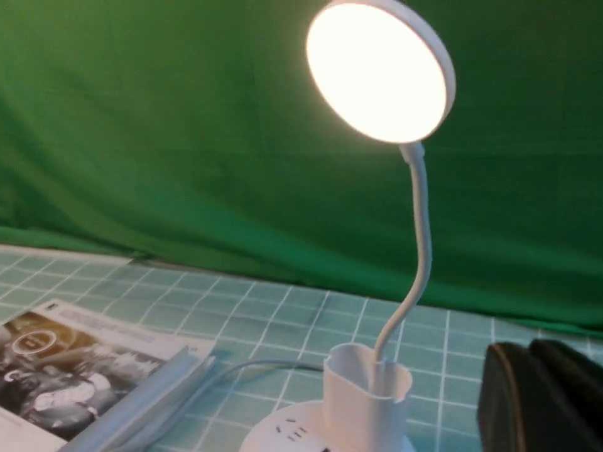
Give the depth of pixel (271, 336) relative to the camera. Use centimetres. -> 61.1 cm.
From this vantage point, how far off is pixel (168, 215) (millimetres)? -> 728 mm.
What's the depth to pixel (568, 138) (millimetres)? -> 566 mm.
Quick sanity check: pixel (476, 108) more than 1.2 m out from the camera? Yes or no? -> No.
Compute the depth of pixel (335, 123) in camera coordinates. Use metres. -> 0.637 m.
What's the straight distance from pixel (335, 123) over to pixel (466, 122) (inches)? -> 5.5 in.
